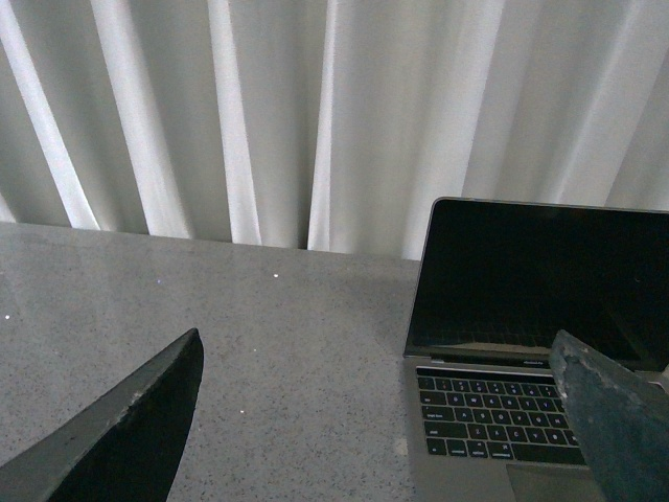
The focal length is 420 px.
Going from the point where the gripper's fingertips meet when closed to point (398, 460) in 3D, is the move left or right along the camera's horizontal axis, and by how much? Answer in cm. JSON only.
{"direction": "right", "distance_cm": 5.0}

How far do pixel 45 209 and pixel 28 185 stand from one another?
0.161 ft

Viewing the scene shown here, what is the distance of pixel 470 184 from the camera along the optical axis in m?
0.593

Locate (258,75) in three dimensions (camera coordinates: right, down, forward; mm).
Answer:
(-98, -235, 539)

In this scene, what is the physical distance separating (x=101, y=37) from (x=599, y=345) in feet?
2.340

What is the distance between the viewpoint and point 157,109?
589 millimetres

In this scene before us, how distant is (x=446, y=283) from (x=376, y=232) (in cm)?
29.3

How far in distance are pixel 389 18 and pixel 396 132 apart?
154 millimetres

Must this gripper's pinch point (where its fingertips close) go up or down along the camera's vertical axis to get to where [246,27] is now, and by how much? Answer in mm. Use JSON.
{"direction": "up", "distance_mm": 300}

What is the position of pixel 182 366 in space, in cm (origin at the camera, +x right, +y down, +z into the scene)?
(-3.1, 2.2, 8.5)

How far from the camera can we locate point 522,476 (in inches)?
14.41

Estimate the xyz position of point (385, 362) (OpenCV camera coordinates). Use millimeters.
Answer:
(60, 123, 488)

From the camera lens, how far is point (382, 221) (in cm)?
69.4

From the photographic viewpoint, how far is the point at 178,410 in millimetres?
85

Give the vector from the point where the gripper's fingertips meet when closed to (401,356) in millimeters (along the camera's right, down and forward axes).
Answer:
(72, 97, 397)

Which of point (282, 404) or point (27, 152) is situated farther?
point (27, 152)

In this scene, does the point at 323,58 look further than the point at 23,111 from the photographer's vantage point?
No

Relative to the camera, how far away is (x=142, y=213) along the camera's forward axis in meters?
0.722

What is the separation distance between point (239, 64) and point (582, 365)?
1.769ft

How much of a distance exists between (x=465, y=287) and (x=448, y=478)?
177 millimetres

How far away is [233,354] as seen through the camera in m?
0.486

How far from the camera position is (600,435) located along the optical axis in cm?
8.3

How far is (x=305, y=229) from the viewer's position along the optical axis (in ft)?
2.318

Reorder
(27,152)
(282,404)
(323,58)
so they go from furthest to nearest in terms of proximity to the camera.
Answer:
(27,152) → (323,58) → (282,404)

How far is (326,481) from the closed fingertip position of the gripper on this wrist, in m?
0.312

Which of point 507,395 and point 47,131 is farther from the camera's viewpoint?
point 47,131

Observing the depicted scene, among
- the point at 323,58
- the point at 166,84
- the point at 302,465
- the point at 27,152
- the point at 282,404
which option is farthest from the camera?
the point at 27,152
